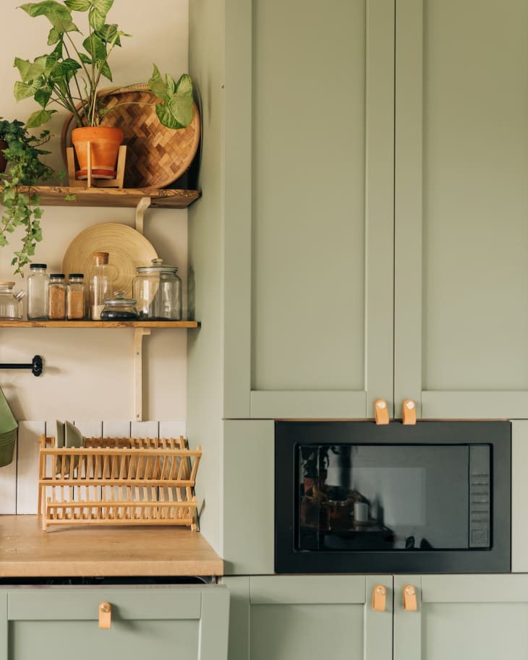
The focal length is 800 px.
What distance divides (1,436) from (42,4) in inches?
47.2

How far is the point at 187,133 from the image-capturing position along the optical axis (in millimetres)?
2277

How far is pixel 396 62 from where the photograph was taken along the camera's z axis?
6.30 ft

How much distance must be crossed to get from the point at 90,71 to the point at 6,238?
57cm

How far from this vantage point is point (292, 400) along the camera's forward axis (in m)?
1.88

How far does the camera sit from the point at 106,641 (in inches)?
69.1

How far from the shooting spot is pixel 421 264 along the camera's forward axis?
1928 millimetres

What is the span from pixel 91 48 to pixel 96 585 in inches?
56.6

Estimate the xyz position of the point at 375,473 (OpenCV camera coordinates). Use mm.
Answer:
(267, 346, 1920)

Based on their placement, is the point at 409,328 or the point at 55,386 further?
the point at 55,386

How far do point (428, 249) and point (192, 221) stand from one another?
80 cm

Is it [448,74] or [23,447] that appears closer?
[448,74]

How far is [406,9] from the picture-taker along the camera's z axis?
1924 mm

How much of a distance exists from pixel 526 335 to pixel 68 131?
1.44 meters

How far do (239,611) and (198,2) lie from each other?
167 centimetres

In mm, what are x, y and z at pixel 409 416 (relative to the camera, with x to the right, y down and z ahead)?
(345, 205, 1897)

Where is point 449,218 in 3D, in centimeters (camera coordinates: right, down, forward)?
(45, -27, 195)

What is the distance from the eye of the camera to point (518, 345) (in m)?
1.96

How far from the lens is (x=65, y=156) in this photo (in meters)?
2.38

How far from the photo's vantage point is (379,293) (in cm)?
192
